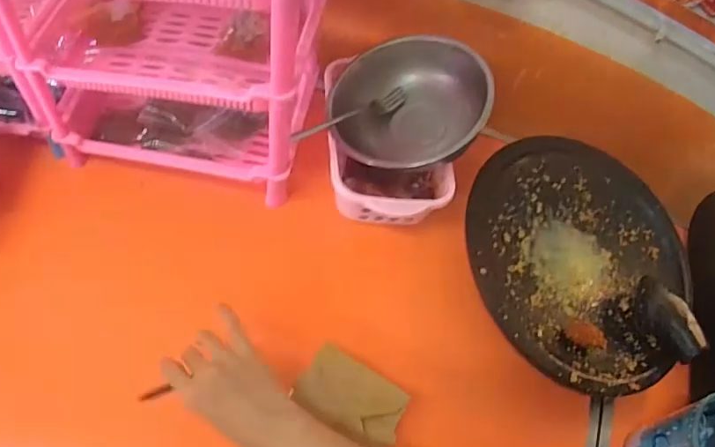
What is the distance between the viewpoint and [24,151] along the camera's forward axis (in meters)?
0.65

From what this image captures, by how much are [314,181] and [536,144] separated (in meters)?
0.32

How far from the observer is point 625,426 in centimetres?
62.8

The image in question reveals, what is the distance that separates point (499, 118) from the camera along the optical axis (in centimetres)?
82.2

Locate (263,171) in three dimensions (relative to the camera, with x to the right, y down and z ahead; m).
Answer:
(-0.105, -0.060, 0.612)

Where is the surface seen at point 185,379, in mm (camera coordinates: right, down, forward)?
(-146, 133, 432)

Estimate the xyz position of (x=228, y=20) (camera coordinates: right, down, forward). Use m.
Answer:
(-0.135, -0.238, 0.579)

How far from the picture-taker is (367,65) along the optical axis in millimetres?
673

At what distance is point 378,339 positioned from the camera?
2.039ft

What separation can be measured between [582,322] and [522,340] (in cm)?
9.7

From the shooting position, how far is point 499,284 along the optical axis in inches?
24.68

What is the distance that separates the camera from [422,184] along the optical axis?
27.36 inches

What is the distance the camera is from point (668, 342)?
2.024ft

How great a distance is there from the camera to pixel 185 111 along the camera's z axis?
0.67 meters
